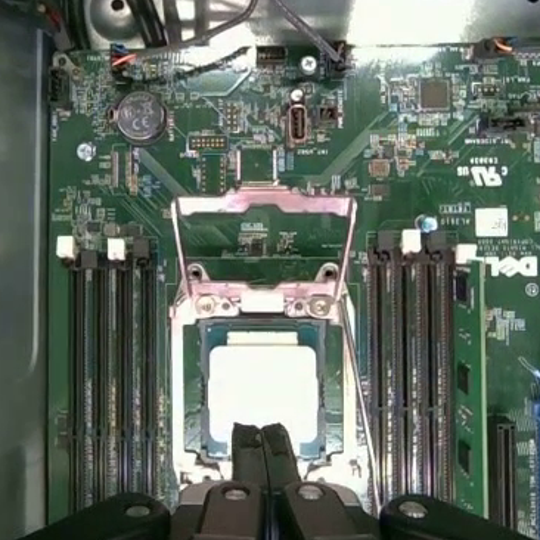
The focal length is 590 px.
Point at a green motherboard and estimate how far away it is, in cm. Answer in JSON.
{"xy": [447, 194], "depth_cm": 24.1}
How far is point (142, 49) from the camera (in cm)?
24.4
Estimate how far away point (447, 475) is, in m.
0.23
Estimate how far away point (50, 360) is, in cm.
24.6
